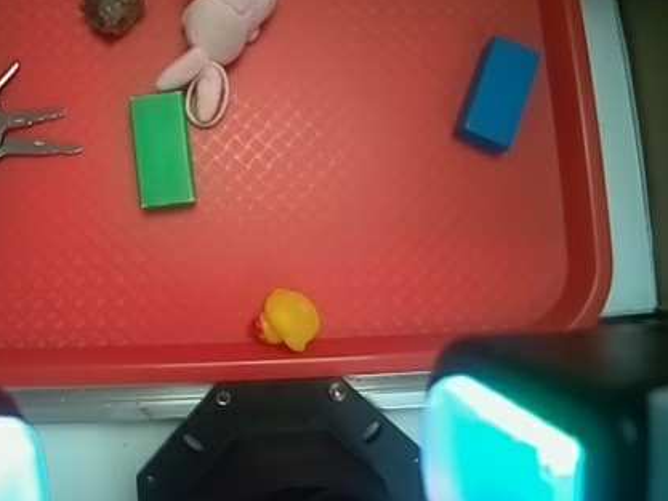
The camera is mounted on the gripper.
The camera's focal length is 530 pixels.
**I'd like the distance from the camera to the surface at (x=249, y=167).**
29.7cm.

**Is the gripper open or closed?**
The gripper appears to be open.

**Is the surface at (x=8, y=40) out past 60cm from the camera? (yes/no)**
No.

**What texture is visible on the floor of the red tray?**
The floor of the red tray has a raised, crosshatched, basket-weave-like texture.

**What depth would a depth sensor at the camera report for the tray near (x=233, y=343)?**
29.1cm.

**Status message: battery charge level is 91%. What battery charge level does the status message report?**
The status message reports a battery charge level of 91%.

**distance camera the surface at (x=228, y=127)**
29.6cm.

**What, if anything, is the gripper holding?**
The gripper does not appear to be holding anything.

